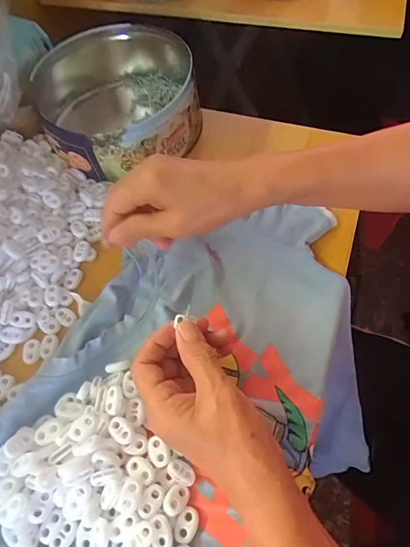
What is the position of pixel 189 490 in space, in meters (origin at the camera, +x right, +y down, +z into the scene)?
(-0.012, 0.161, 0.287)

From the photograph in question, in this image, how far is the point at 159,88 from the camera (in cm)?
50.9

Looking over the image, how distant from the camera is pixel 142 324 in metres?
0.352

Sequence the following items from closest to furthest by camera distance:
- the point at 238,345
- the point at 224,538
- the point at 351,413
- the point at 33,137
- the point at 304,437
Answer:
the point at 224,538 < the point at 304,437 < the point at 238,345 < the point at 351,413 < the point at 33,137

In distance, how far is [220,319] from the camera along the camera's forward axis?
35.3cm

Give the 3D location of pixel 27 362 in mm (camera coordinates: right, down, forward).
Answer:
(-157, 78, 343)

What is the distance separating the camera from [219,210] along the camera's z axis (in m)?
0.305

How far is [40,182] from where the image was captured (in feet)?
1.353

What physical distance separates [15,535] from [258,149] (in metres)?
0.469

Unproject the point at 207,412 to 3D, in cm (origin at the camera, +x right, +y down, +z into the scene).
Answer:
(0.1, 8.9, 25.0)

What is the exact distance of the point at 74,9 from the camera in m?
0.673

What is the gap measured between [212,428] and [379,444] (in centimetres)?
29.8

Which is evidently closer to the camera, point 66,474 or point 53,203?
point 66,474

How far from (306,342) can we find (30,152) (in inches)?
14.24

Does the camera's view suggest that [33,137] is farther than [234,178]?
Yes

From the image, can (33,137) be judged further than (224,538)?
Yes

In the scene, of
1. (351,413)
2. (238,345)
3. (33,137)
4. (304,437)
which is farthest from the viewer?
(33,137)

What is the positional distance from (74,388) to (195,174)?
206mm

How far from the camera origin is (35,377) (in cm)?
31.6

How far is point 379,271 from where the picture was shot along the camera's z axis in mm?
972

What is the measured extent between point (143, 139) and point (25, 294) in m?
0.193

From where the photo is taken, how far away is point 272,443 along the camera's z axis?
0.257 m

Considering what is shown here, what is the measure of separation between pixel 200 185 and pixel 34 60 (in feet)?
1.218
